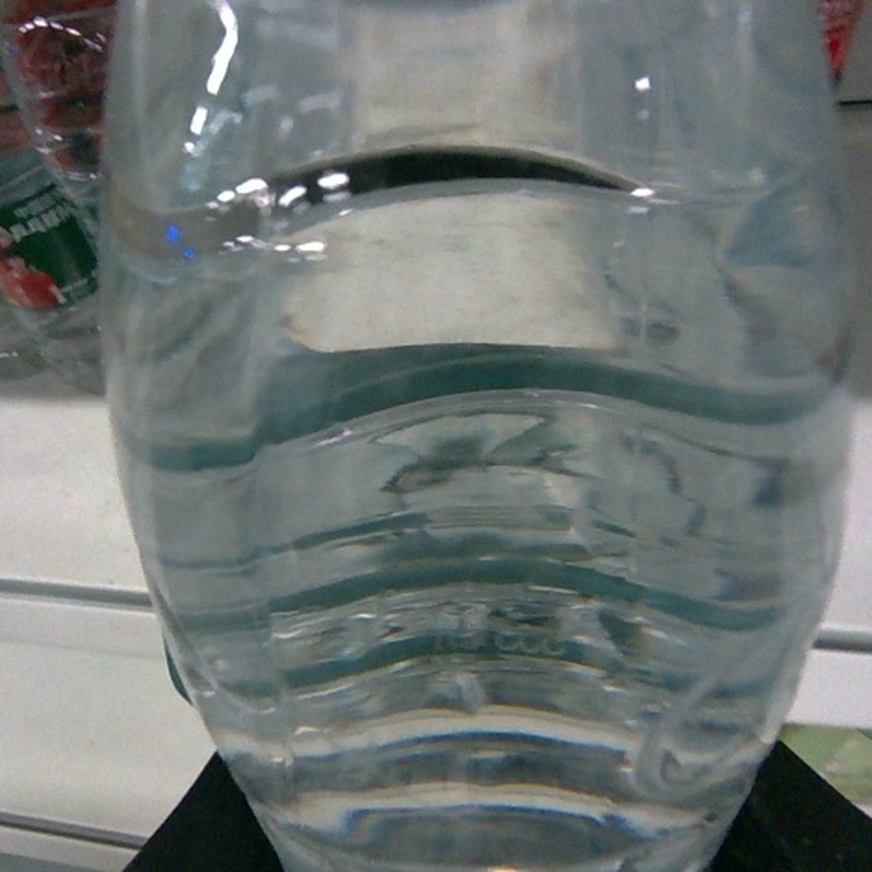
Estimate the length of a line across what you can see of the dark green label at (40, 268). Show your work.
True size ≈ 5.0 cm
Edges: (17, 203), (54, 306)
Apparent size = √((54 − 17)² + (306 − 203)²) = 109 px
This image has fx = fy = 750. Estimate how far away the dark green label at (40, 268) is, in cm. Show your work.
Distance = focal length × true size / apparent size = 750 × 5.0 / 109 = 34.4 cm
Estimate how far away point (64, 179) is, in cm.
30.5
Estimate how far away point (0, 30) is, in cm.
27.2
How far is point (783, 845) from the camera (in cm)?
6.5
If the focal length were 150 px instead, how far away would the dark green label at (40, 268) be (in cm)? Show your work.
Distance = focal length × true size / apparent size = 150 × 5.0 / 109 = 6.9 cm
